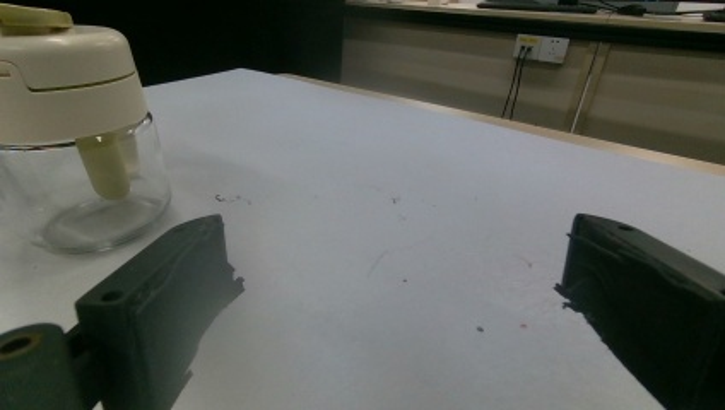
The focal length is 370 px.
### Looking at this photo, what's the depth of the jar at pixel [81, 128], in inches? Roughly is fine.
8 inches.

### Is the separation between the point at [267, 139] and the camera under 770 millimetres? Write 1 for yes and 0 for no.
1

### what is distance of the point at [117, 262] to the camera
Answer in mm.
212 millimetres.

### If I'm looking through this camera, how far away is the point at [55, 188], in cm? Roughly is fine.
20 centimetres.

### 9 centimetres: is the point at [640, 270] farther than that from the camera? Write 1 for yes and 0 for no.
0

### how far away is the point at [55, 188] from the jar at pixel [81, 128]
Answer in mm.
37 millimetres.

